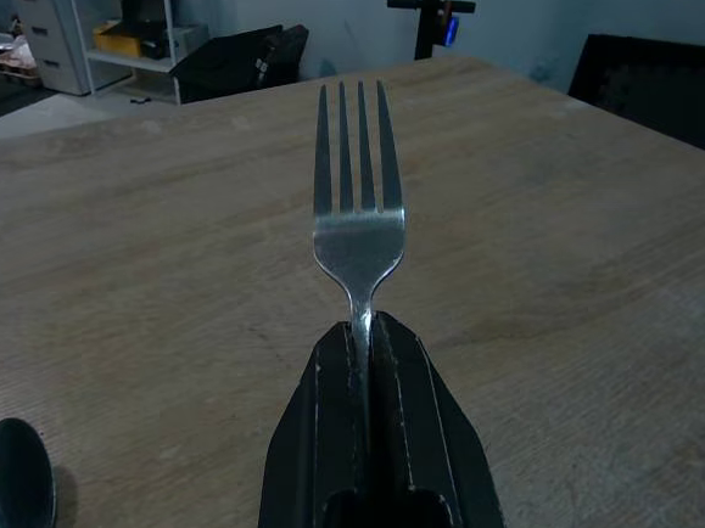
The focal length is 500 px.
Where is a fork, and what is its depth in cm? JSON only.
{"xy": [357, 241], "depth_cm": 12.2}
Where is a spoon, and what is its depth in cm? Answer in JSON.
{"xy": [0, 515], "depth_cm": 18.3}
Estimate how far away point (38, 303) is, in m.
0.294
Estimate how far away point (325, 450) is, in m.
0.069
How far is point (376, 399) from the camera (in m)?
0.086
